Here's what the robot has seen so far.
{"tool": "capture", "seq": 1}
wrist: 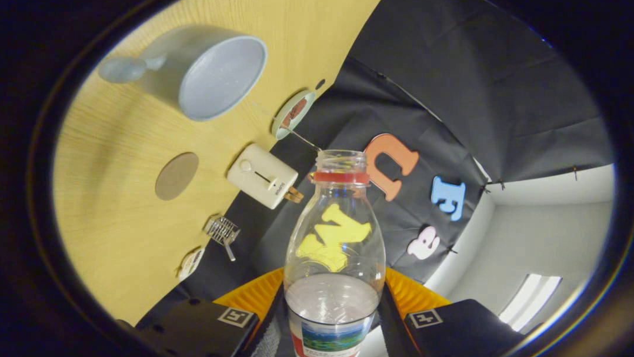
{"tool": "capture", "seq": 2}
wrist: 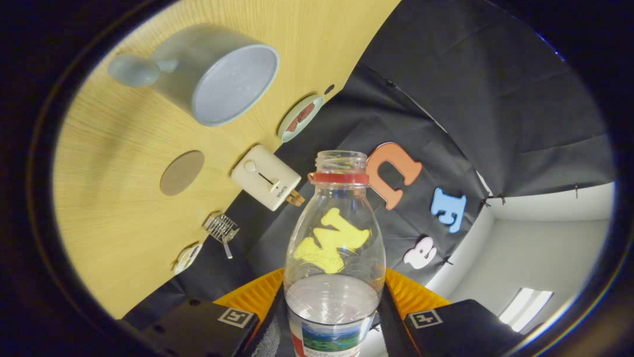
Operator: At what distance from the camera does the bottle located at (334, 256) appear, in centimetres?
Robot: 9.1 centimeters.
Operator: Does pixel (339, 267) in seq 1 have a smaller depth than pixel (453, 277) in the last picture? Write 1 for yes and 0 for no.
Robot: 1
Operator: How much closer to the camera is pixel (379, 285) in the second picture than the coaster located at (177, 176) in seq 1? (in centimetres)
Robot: 19.3 centimeters.
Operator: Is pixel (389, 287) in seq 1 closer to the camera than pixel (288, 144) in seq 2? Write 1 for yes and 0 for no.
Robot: 1
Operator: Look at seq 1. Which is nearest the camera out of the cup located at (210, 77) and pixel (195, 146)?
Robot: The cup located at (210, 77).
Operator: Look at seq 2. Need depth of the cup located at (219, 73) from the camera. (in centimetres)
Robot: 8.7 centimeters.
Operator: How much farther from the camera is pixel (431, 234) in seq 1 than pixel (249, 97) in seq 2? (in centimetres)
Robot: 88.7 centimeters.
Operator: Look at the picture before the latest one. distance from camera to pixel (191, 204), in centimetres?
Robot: 41.4 centimeters.
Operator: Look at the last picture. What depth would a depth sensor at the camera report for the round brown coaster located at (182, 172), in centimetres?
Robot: 29.8 centimeters.
